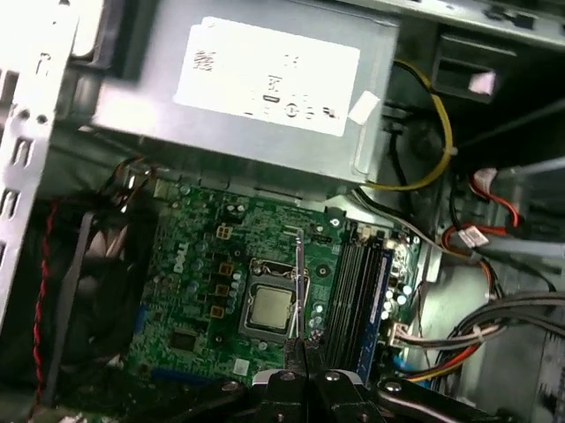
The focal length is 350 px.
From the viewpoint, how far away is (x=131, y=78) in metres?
0.159

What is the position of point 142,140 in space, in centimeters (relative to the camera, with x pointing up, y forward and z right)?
(3.8, 17.3, -6.9)

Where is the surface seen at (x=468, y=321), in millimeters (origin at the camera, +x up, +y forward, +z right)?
(-79, 259, 140)

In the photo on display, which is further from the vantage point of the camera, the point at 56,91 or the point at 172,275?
the point at 172,275

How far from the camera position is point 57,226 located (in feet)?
0.517

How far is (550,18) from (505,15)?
2.0 centimetres

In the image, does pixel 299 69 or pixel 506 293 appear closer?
pixel 299 69

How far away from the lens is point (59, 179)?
18.5 centimetres

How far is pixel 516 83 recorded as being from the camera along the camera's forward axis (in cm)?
21.2

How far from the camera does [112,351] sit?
0.219 metres

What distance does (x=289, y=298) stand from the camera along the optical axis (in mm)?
295

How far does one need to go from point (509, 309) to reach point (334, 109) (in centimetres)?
19.7

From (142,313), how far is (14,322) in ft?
0.489

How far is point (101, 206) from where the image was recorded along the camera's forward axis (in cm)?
21.1

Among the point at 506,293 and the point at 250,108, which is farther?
the point at 506,293

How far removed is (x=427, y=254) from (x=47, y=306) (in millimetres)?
283

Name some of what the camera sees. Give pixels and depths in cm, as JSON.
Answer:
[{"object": "processor socket", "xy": [268, 308], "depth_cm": 29.4}, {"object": "motherboard", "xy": [189, 290], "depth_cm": 29.0}]

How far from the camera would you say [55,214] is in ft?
0.518
